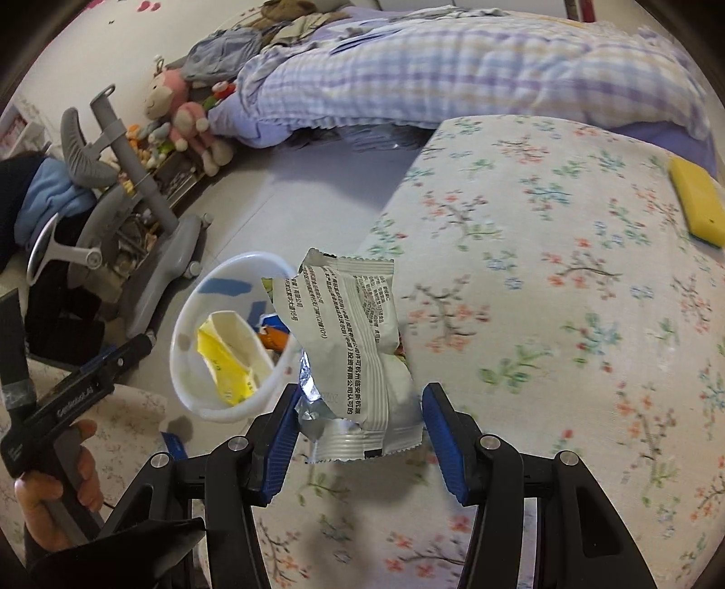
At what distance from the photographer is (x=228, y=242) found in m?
0.899

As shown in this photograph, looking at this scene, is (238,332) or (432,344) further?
(238,332)

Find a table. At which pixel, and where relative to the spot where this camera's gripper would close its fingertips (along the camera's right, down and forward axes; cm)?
(567,281), offset (13.1, -6.1, 1.8)

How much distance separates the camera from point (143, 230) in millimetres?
1134

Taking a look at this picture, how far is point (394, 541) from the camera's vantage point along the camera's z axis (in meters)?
0.118

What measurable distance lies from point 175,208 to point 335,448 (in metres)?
1.694

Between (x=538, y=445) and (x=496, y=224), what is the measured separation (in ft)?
0.507

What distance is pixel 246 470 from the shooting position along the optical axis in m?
0.067

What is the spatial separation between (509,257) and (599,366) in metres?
0.095

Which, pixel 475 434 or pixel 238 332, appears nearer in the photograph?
pixel 475 434

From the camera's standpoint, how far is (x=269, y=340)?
0.306 metres

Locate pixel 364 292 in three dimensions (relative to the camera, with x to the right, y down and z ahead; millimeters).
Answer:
(0, -13, 134)

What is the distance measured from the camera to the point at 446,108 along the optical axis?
13.53 inches

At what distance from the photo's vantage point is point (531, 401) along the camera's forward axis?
0.129 meters

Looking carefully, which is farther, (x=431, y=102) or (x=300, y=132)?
(x=300, y=132)

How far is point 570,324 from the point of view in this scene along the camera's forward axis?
0.136 m

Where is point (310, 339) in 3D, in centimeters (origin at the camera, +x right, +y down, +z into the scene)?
(-2.2, 0.8, 11.0)

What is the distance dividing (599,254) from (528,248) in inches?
2.30
